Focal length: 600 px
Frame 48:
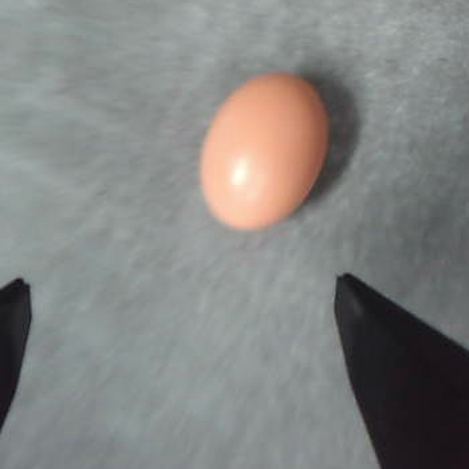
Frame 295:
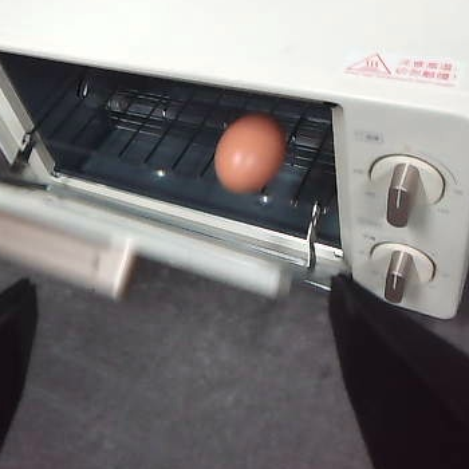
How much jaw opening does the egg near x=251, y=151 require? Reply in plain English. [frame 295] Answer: In reality, the egg near x=251, y=151 is 4.6cm wide.
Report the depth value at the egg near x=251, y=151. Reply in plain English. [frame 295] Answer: The egg near x=251, y=151 sits 39.0cm from the camera.
